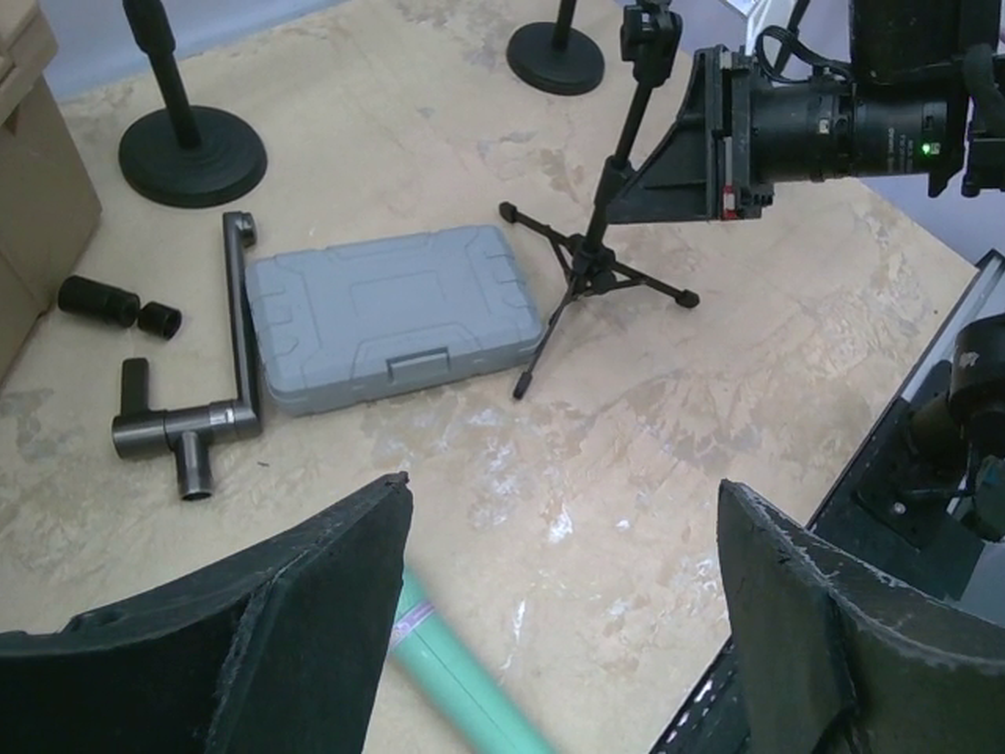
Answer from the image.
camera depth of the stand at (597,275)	53.3 cm
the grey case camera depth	48.5 cm
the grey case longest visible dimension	19.5 cm
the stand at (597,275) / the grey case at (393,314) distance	15.8 cm
